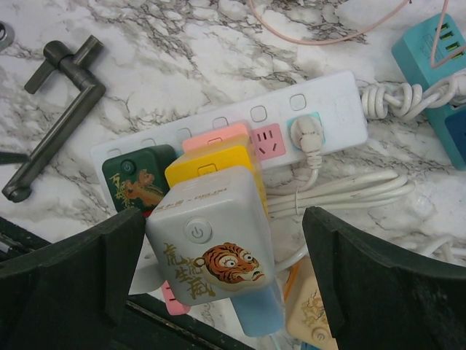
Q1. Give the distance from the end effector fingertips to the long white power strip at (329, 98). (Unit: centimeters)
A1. Roughly 20.1 cm

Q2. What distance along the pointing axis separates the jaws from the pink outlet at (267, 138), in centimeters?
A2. Roughly 14.4 cm

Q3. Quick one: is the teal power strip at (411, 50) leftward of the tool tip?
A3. No

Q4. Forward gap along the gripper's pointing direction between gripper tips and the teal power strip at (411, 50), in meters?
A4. Roughly 0.200 m

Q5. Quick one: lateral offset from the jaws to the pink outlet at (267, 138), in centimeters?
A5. 4.2 cm right

